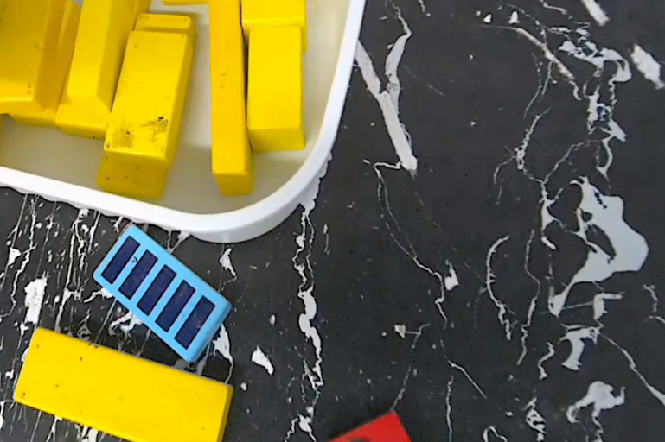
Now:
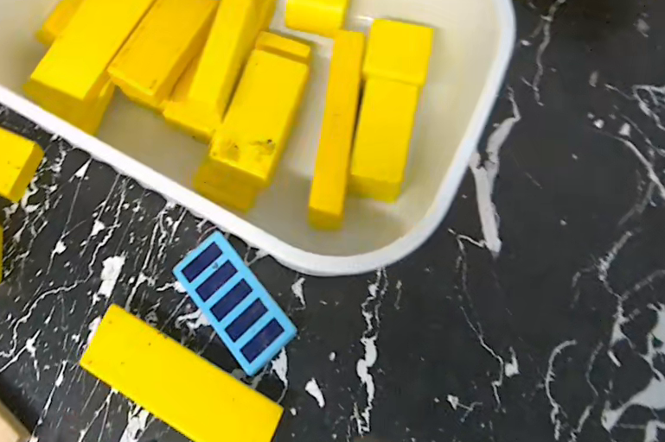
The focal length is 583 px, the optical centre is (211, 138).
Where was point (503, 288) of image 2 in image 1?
[427, 204]
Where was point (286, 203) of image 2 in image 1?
[192, 176]
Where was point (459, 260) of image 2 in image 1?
[380, 188]
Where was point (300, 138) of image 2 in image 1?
[194, 109]
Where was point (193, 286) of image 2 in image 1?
[116, 286]
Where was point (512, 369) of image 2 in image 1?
[452, 281]
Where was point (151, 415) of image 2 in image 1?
[100, 432]
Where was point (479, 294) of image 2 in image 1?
[405, 216]
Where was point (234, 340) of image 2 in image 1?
[167, 330]
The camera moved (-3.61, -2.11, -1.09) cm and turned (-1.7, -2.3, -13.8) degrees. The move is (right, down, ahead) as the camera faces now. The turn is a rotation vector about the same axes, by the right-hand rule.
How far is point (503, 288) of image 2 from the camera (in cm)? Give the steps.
In image 1: (427, 204)
Lens distortion: small, but non-square pixels can throw off triangulation
Depth by eye ≈ 27.1 cm
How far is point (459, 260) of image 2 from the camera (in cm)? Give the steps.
In image 1: (380, 188)
Lens distortion: small, but non-square pixels can throw off triangulation
Depth by eye ≈ 27.9 cm
